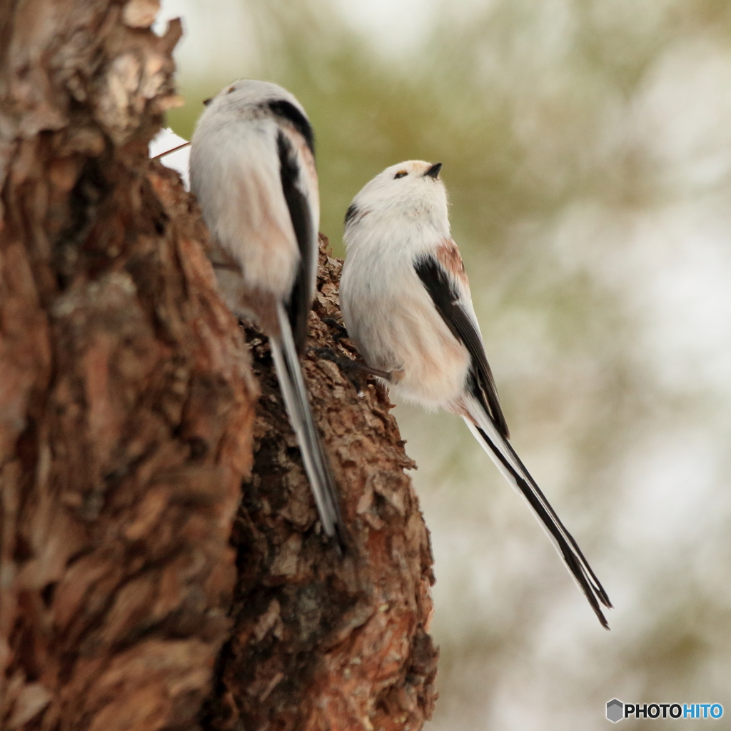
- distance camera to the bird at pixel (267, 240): 30.6 centimetres.
